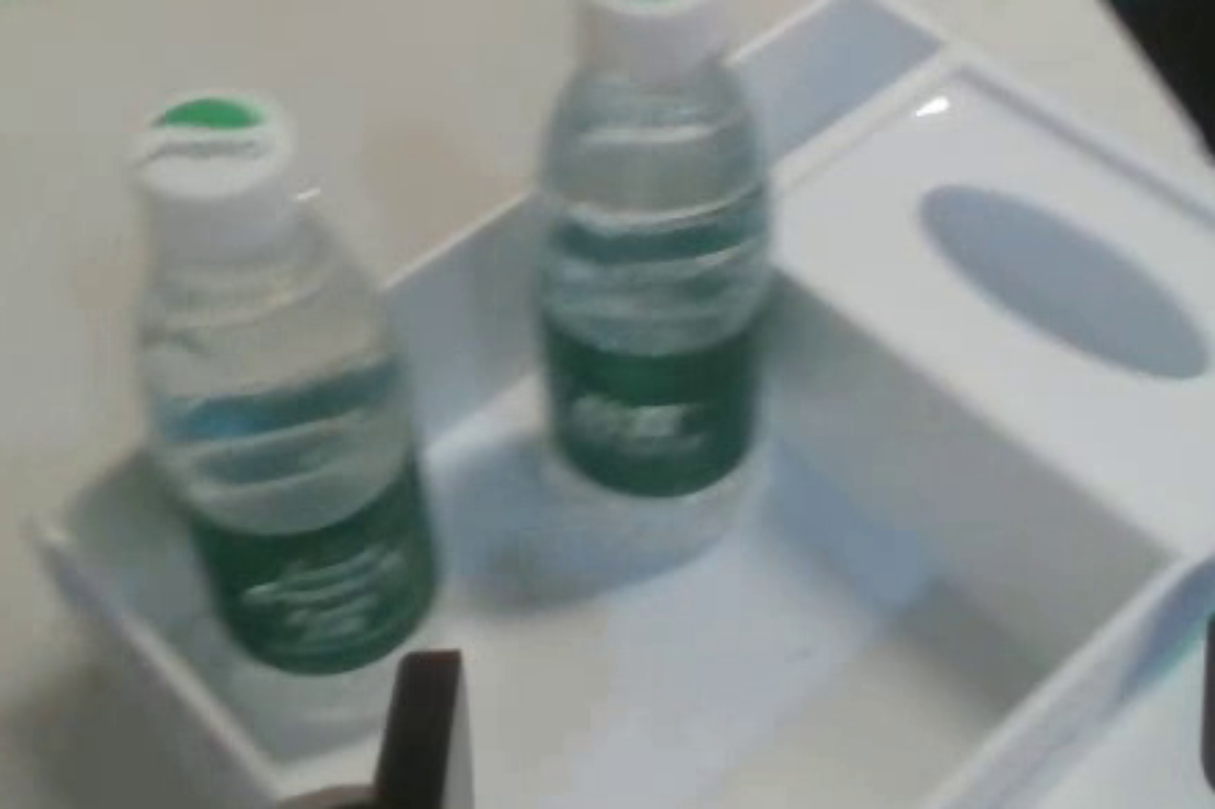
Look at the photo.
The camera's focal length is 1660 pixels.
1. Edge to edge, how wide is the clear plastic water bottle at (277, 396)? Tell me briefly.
Close to 5.8 centimeters.
